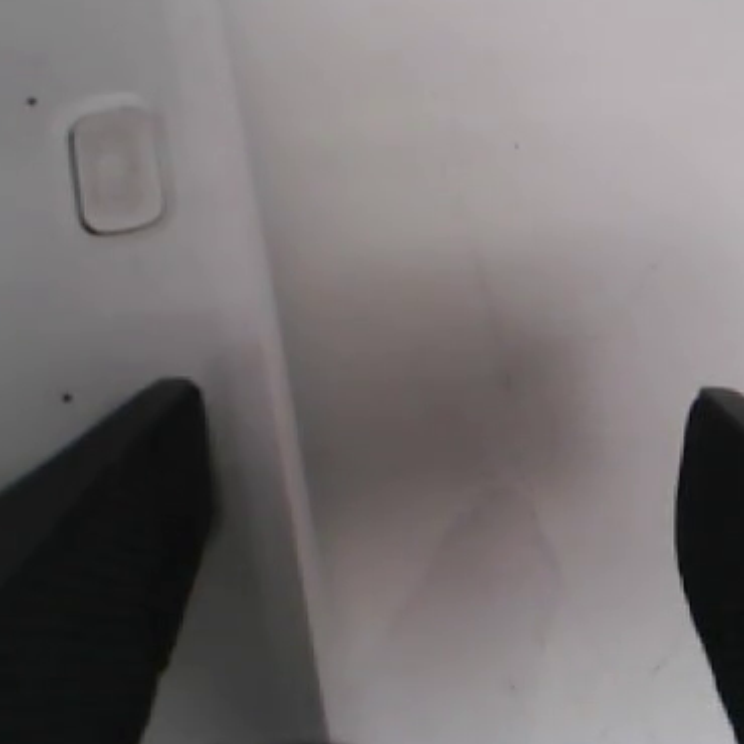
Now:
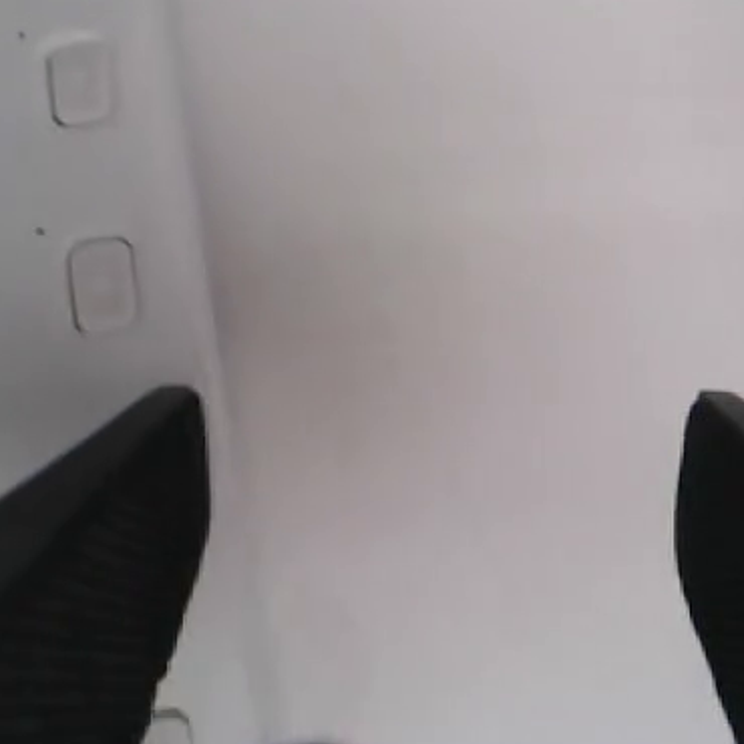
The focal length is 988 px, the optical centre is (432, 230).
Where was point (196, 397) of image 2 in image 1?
on the gripper
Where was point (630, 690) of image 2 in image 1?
out of view
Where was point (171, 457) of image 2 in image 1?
on the gripper
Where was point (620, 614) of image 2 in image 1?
out of view
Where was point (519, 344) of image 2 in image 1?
out of view
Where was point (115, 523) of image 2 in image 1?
on the gripper
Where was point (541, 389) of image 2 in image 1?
out of view
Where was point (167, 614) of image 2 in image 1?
on the gripper
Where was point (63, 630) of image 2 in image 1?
on the gripper
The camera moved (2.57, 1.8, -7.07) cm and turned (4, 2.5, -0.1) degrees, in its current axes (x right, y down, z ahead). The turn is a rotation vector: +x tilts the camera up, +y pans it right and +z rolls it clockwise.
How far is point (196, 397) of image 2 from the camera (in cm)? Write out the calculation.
In image 1: it moves with the camera, so can't triangulate
Estimated depth ≈ 11.4 cm
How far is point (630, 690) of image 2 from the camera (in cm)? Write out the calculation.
In image 1: out of view, so can't triangulate
Estimated depth ≈ 19.3 cm
